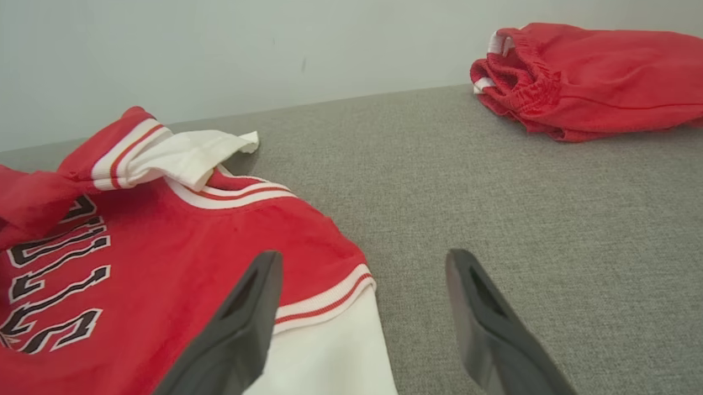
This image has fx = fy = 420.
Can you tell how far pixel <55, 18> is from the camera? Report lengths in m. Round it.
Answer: 0.55 m
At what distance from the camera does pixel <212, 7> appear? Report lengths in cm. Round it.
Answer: 53 cm
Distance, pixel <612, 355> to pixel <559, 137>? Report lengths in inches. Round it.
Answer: 6 in
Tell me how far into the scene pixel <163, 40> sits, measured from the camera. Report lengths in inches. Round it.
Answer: 22 in
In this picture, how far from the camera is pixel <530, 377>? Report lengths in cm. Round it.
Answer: 7 cm
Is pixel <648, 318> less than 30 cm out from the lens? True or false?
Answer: True
